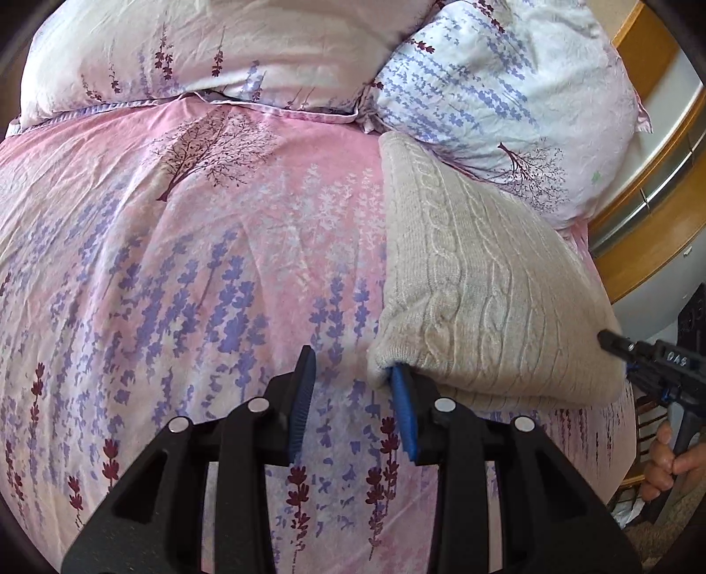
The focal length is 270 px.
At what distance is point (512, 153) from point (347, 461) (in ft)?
1.07

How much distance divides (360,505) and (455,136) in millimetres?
316

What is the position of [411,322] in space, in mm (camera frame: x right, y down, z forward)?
(23, 13, 103)

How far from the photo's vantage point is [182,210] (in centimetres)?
13.7

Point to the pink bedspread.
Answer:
(185, 274)

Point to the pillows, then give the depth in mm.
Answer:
[498, 88], 191 mm

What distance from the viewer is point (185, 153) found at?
6.36 inches

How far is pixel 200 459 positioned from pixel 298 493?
0.05m

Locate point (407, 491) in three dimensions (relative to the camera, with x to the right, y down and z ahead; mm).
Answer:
(28, 102, 107)

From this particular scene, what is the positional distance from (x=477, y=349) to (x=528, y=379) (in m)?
0.04

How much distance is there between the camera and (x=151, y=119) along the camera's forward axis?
0.17 metres

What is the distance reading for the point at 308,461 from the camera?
101mm

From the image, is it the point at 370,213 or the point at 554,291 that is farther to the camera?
the point at 370,213

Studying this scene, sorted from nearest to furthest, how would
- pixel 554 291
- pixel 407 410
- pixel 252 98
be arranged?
pixel 407 410
pixel 554 291
pixel 252 98

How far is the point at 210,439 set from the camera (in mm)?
65

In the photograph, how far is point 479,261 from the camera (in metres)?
0.13

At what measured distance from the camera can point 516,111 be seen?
0.661 ft

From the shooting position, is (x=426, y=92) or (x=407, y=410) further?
(x=426, y=92)

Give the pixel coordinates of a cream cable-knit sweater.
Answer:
(480,282)

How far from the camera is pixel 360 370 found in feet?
0.43
